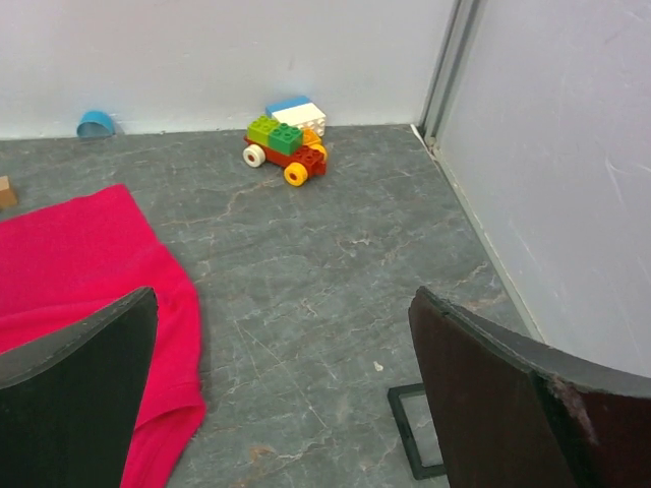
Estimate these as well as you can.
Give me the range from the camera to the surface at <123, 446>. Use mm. approx. 113mm
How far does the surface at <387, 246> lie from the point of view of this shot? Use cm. approx. 48.8cm
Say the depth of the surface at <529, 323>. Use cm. approx. 43.7cm
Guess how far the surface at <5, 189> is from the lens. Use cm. approx. 46.3cm
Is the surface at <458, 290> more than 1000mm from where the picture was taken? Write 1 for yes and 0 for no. 0
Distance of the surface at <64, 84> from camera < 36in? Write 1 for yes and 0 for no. 1
